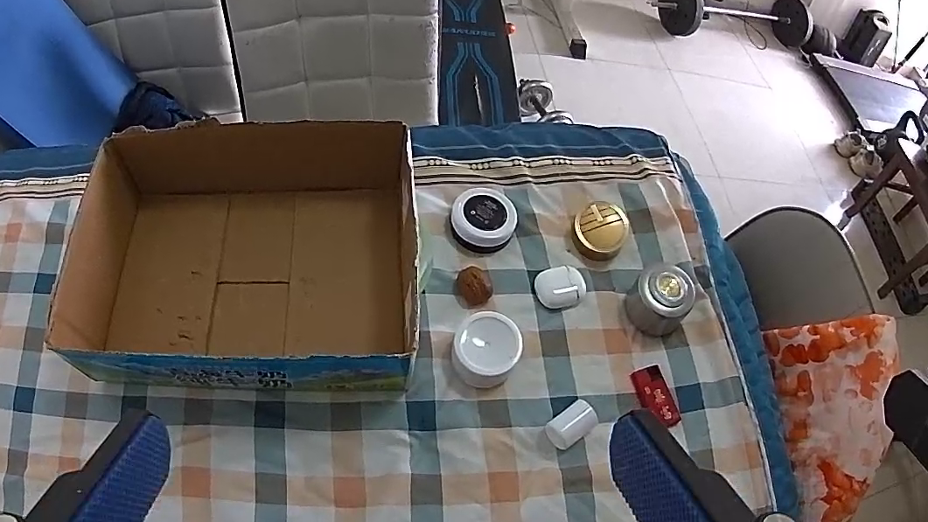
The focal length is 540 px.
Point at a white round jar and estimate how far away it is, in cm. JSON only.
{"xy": [485, 350], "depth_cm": 49.4}
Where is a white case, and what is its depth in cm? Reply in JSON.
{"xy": [559, 287], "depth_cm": 54.3}
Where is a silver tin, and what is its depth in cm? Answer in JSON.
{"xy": [659, 301], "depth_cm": 50.6}
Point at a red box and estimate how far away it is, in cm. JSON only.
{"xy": [654, 393], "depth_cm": 48.6}
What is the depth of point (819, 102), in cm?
188.8
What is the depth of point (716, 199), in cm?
154.9
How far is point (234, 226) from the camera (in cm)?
59.2
